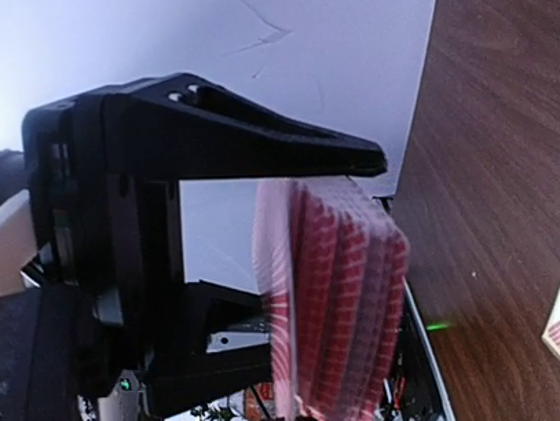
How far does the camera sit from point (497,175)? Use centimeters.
30.7 centimeters
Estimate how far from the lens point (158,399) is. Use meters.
0.144 meters
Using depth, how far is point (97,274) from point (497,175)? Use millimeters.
278 millimeters
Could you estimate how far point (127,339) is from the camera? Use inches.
5.8 inches
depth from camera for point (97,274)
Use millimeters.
126 millimeters
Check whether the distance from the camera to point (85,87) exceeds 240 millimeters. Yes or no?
yes
